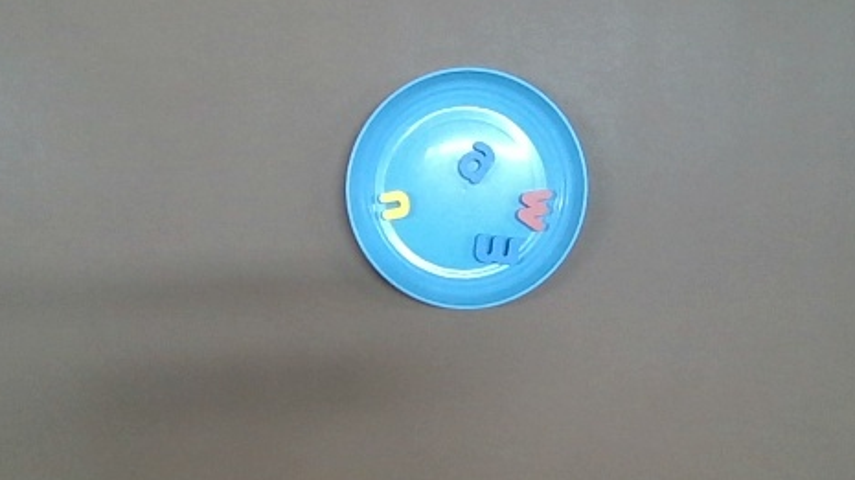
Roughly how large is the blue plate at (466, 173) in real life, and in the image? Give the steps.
Real size ≈ 19.8 cm
Edges: (381, 274), (551, 104)
Size in the image = √((551 − 381)² + (274 − 104)²) = 240 px
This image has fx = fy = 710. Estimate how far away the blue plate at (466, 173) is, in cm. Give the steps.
Depth = focal length × real size ÷ size in the image = 710 × 19.8 ÷ 240 = 58.6 cm
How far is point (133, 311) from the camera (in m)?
0.626
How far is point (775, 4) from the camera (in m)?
0.582
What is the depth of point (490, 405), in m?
0.625
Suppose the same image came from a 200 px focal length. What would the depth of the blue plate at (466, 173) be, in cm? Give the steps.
Depth = focal length × real size ÷ size in the image = 200 × 19.8 ÷ 240 = 16.5 cm
